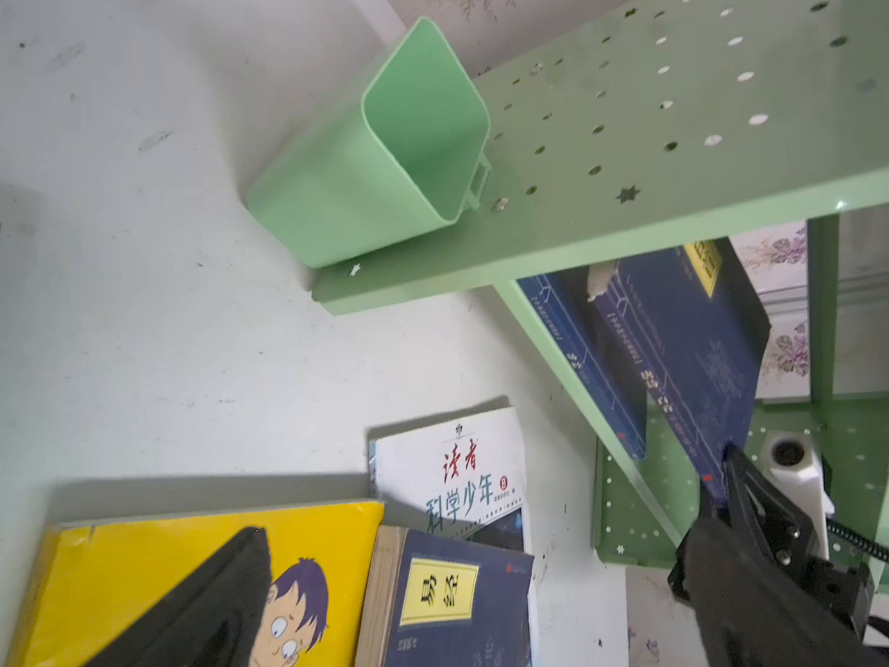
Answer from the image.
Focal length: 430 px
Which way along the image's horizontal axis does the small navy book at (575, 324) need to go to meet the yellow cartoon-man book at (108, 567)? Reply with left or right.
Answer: Left.
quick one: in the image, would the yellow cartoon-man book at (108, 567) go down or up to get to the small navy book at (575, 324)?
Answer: Up.
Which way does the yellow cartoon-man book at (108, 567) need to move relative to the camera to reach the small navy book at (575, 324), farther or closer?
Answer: Farther.
